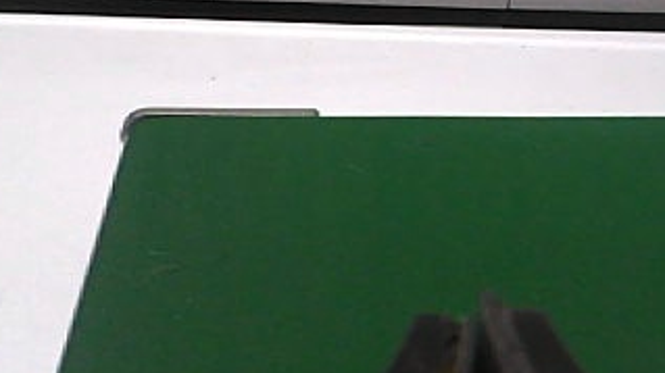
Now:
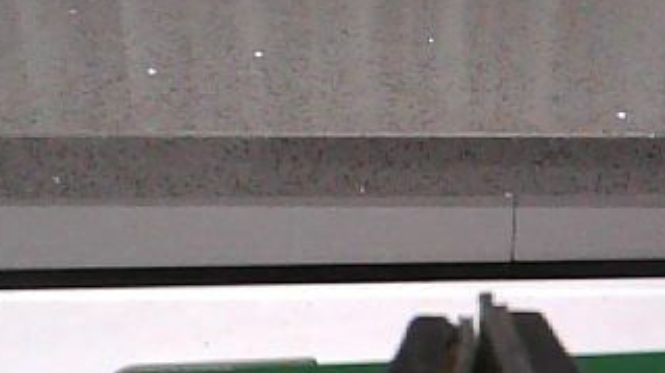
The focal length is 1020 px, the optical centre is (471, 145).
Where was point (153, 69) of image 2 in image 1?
out of view
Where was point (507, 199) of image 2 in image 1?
out of view
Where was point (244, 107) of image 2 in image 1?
out of view
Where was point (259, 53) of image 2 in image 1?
out of view
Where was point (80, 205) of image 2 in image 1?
out of view
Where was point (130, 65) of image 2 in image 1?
out of view
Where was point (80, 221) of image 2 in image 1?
out of view
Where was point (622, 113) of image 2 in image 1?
out of view
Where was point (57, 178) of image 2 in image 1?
out of view
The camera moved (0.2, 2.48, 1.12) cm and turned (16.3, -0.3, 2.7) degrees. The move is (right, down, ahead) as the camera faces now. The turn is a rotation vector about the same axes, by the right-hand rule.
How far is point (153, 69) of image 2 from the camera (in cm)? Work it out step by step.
In image 1: out of view, so can't triangulate
Depth by eye ≈ 66.4 cm
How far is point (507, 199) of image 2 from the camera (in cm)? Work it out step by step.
In image 1: out of view, so can't triangulate
Depth by eye ≈ 59.8 cm
